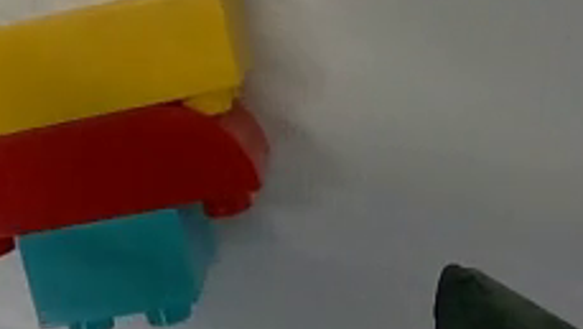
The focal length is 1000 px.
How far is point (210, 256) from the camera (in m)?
0.211
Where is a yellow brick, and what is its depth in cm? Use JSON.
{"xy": [159, 47], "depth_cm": 18.2}
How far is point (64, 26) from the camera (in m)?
0.184
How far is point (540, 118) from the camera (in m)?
0.205
